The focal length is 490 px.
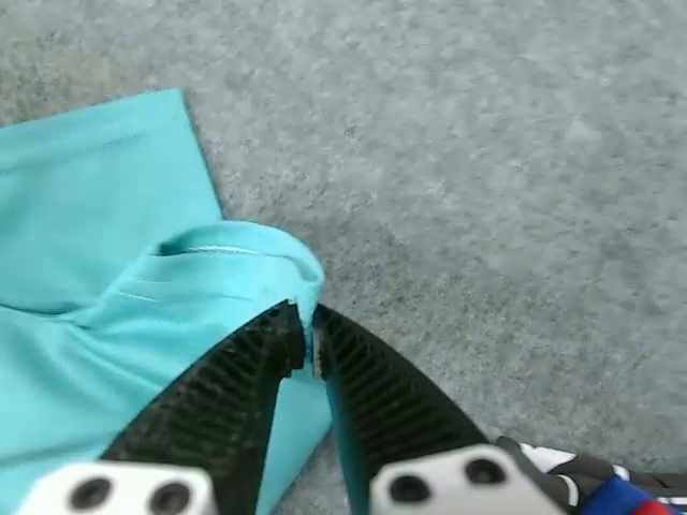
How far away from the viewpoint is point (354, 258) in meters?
0.21

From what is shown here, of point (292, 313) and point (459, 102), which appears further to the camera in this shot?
point (459, 102)

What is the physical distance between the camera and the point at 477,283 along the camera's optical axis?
21.8 cm

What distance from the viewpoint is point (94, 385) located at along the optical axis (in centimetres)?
18.0

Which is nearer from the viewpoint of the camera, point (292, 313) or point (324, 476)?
point (292, 313)

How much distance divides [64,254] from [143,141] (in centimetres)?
5.6

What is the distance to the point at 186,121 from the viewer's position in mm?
204

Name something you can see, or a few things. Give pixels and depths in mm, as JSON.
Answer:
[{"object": "black-and-white patterned cloth", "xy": [547, 462], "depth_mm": 210}]

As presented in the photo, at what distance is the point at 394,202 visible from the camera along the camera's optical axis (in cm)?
21.4

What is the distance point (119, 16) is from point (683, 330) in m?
0.29

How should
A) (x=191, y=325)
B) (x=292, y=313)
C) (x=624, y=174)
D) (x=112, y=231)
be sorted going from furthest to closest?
(x=624, y=174), (x=112, y=231), (x=191, y=325), (x=292, y=313)

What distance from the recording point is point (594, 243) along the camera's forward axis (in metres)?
0.22

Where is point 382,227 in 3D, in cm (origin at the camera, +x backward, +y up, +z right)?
(-21.3, 1.0, 2.0)

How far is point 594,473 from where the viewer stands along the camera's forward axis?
0.694ft

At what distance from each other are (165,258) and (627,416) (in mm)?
215

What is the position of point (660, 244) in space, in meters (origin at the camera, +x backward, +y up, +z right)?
(-0.227, 0.003, 0.150)

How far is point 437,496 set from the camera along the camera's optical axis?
0.07 meters

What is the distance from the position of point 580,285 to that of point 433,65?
0.12m
